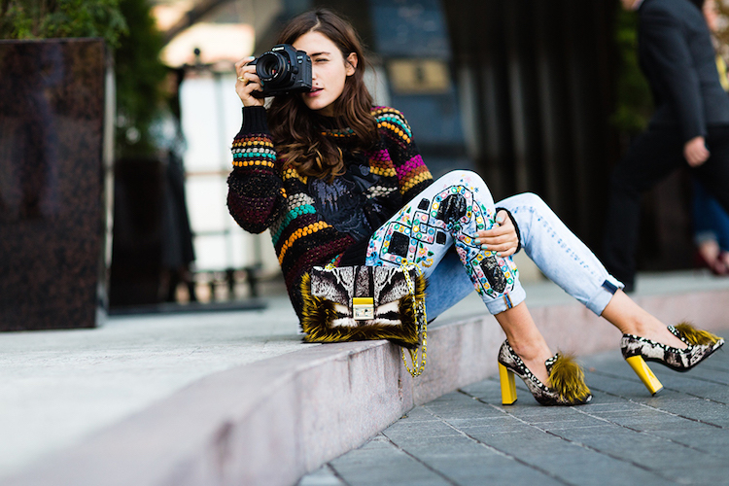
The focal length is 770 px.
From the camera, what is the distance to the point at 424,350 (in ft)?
7.18

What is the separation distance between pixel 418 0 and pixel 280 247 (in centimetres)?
677

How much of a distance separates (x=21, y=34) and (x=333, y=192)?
2.07m

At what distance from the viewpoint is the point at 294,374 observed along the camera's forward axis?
1.54m

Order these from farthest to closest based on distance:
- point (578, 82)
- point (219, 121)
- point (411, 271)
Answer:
point (578, 82), point (219, 121), point (411, 271)

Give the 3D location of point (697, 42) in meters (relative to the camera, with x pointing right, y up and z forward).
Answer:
(1.64, 0.99, 3.79)

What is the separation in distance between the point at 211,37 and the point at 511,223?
1044cm

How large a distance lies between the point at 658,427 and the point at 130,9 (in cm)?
621

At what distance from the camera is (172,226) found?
580cm

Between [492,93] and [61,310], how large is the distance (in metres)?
8.22

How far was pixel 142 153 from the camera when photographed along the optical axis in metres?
7.30

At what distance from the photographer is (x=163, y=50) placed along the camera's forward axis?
7.54 m

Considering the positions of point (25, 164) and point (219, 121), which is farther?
point (219, 121)

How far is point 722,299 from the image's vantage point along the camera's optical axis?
4242 millimetres

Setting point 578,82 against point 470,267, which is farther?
point 578,82

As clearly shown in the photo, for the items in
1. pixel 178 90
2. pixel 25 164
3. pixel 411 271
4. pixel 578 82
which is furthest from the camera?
pixel 578 82

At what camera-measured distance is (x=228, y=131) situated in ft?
24.9

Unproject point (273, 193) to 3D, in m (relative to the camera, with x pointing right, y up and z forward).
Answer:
(-0.26, 0.14, 2.21)

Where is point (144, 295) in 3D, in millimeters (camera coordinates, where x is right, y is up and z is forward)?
(-1716, -405, 5988)

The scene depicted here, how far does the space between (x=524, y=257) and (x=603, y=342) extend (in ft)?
10.5

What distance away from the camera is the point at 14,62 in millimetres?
3424

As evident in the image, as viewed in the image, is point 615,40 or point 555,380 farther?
point 615,40

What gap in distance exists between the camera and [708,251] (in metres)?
5.25
